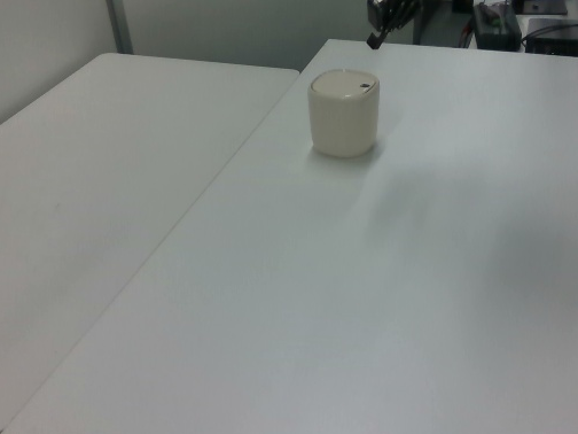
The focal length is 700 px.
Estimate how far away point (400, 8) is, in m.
1.15
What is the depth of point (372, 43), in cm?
121.5
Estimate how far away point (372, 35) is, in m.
1.21
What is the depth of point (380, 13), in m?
1.14
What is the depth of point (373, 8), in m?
1.14
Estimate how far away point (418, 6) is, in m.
1.20
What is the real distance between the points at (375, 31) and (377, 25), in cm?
3.7
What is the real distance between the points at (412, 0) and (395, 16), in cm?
3.8
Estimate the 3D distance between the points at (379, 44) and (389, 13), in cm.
6.8
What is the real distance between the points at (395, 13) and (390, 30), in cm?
4.6
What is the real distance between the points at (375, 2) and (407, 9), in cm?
6.8
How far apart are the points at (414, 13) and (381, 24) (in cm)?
7.5
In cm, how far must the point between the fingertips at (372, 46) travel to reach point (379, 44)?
1.7
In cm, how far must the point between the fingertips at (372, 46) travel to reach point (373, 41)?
2.2
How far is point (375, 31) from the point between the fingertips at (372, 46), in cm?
3.3
